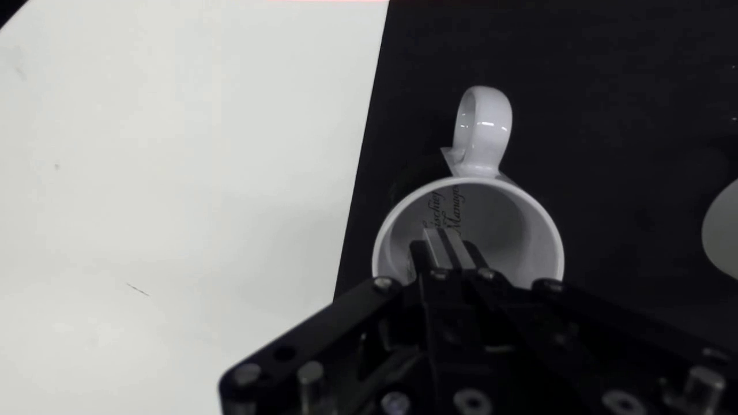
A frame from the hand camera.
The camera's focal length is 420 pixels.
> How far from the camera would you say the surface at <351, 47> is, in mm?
272 millimetres
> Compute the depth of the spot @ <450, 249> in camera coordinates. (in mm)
149 millimetres
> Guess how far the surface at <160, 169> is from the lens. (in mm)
315 millimetres
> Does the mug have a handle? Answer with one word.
Yes
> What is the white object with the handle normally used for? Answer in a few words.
Drinking hot beverages
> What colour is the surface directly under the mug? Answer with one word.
Black
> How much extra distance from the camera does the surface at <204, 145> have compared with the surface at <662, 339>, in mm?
202 millimetres
